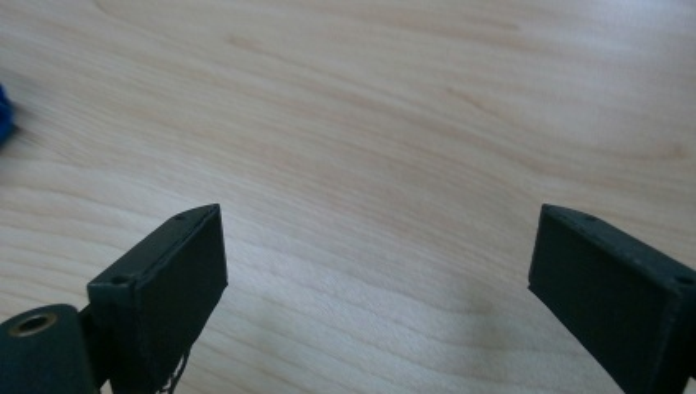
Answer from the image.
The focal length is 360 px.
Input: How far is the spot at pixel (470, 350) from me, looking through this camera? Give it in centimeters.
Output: About 11.2 cm.
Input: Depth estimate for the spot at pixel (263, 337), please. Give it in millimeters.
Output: About 115 mm.
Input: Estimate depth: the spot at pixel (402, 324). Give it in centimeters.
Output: About 11.6 cm.
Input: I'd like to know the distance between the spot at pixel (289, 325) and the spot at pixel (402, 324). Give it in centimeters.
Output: About 3.7 cm.
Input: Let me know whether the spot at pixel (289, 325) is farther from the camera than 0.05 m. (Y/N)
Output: Y.
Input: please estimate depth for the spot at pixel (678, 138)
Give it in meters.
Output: About 0.149 m.
